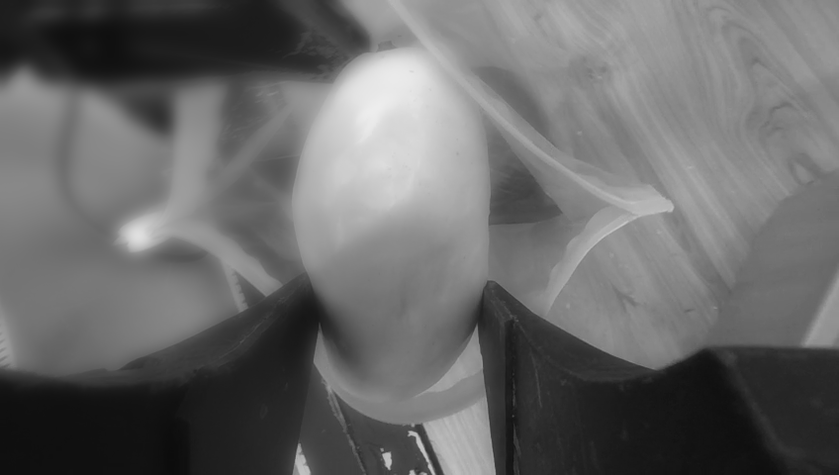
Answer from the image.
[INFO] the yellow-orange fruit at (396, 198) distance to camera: 10 centimeters
